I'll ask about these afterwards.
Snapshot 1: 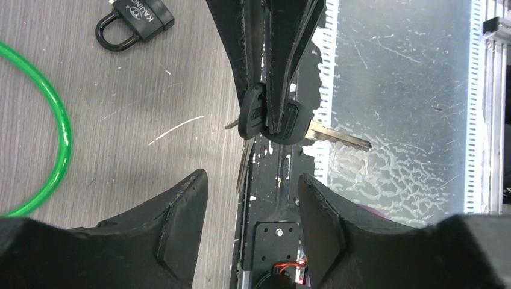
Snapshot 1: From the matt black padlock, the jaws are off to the right as seen in the photo.
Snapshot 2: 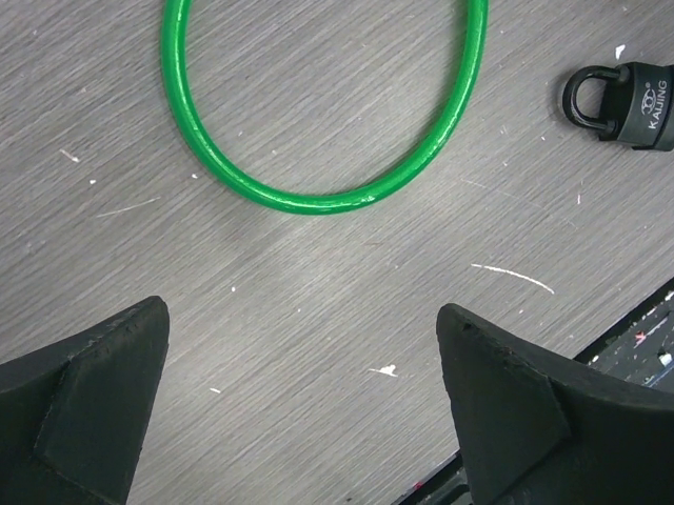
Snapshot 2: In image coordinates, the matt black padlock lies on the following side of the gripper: right.
